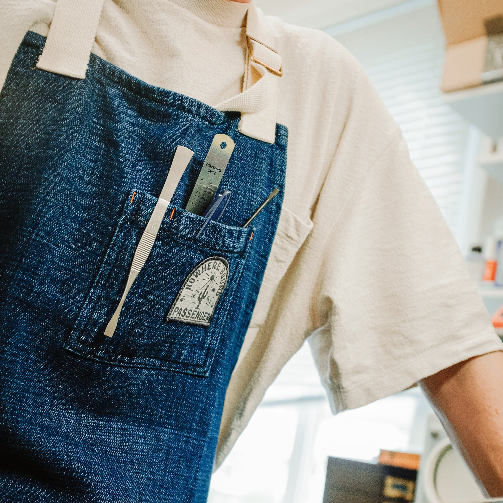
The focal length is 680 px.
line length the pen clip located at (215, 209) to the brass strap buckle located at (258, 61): 0.153 m
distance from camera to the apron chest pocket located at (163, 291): 0.553 m
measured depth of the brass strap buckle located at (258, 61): 0.623 m
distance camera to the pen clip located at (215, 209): 0.570 m
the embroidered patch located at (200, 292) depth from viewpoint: 0.567 m
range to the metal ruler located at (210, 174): 0.576 m
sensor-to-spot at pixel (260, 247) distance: 0.623 m
